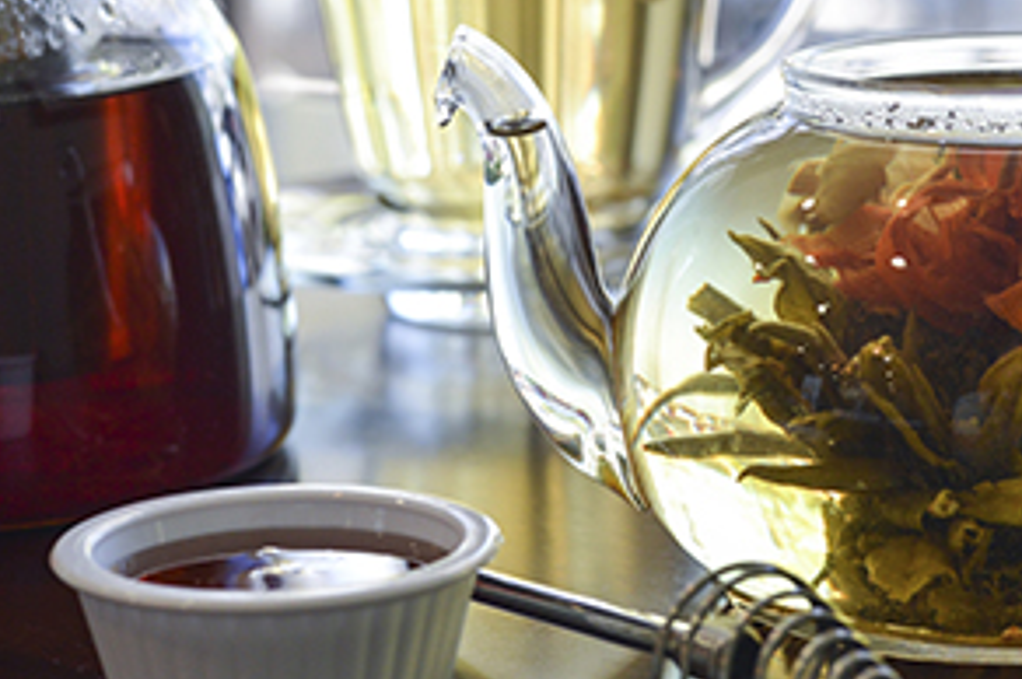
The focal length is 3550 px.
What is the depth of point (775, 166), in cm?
57.5
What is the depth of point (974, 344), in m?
0.538
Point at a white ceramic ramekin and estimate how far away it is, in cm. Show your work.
Location: (278, 635)
Endpoints: (92, 635), (463, 624)
Apparent span = sqrt((463 - 92)**2 + (635 - 624)**2) = 371 px
Actual span ~ 5.5 cm
Depth = focal length * actual span / apparent span = 3550 * 5.5 / 371 = 52.6 cm
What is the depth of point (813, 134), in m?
0.576
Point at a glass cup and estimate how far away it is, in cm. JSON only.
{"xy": [561, 22], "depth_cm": 80.6}
